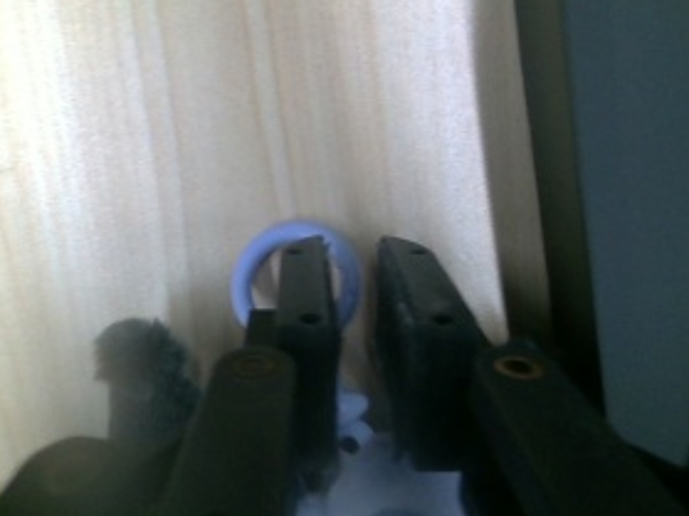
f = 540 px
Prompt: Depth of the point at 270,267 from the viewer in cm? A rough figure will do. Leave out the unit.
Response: 12

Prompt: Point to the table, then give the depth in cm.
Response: 154,139, 12 cm

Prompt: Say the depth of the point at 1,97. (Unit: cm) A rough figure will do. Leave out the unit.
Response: 12

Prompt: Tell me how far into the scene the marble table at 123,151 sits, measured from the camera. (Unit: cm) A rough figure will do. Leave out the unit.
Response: Not in frame

